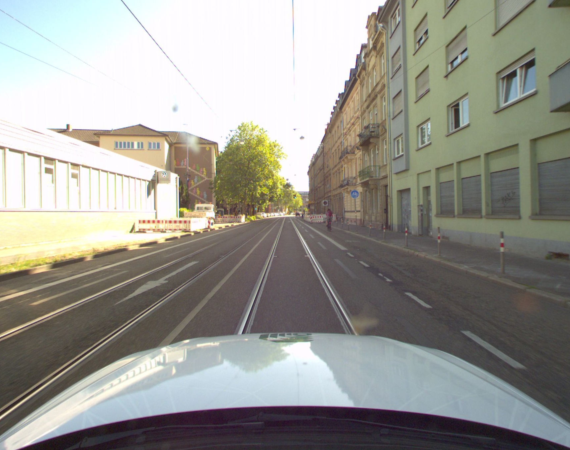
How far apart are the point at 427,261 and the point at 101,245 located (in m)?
14.2

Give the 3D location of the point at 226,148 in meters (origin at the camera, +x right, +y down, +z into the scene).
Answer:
(-9.56, -12.45, 52.07)

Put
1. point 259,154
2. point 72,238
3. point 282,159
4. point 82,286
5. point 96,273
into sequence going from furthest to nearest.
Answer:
point 282,159 > point 259,154 > point 72,238 > point 96,273 > point 82,286

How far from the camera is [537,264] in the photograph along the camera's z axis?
846cm

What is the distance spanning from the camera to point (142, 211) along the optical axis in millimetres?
27687

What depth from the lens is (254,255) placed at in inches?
459

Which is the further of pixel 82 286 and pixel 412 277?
pixel 412 277

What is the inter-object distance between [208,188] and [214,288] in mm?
52966

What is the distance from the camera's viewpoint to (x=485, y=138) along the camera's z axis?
12084mm

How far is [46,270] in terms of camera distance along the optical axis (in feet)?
31.4

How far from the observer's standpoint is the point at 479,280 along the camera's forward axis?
24.5ft

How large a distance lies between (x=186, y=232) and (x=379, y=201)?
632 inches

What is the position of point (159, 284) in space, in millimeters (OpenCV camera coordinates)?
(-2675, 1252, 6909)

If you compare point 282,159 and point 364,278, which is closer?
point 364,278

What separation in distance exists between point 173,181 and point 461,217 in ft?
97.2

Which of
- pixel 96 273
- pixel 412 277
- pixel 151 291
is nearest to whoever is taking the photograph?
pixel 151 291

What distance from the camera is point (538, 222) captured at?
9.69m

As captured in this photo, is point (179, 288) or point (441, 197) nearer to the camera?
point (179, 288)

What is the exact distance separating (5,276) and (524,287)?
12.0 metres

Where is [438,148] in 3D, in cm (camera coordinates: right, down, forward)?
(758, -374, 1584)

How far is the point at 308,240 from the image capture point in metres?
17.3

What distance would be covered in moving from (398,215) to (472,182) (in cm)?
878

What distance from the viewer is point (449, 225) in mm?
15049
